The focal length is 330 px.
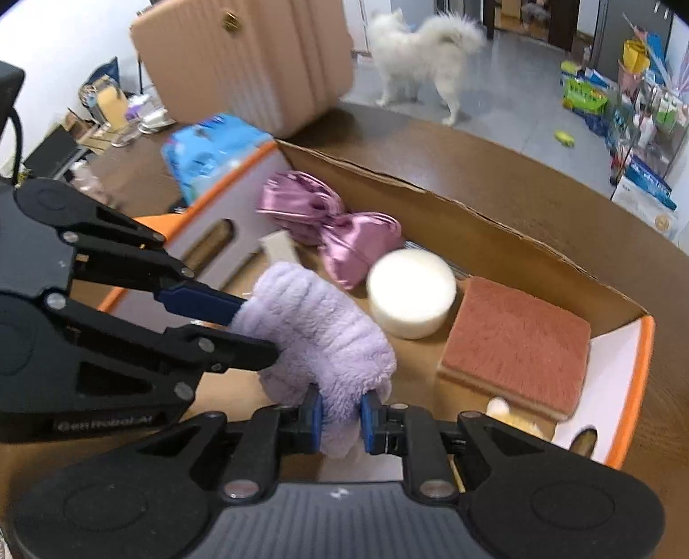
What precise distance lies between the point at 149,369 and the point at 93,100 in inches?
76.05

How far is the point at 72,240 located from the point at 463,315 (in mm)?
215

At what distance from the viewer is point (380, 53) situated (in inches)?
56.05

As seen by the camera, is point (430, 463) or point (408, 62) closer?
point (430, 463)

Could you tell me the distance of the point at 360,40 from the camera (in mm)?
2151

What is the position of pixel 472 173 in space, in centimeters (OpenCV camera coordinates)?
(13.4, -11.4, 32.0)

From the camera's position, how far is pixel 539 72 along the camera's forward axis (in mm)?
2077

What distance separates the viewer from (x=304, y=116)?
1.148 ft

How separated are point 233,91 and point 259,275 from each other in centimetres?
24.1

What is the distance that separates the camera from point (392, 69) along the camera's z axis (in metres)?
1.494

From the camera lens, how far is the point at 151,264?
13.2 centimetres

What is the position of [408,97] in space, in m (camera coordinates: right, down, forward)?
(0.388, -1.127, 1.795)

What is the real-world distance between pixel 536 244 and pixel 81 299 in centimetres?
45.3

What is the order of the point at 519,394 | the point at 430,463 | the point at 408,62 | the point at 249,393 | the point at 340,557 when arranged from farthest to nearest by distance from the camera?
the point at 408,62 > the point at 249,393 > the point at 519,394 > the point at 430,463 > the point at 340,557

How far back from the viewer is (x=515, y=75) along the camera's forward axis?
2017mm

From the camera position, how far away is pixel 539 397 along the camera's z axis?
0.164 metres

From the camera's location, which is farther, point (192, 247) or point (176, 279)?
point (192, 247)

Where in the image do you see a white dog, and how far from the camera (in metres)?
(426,52), 1.274 metres
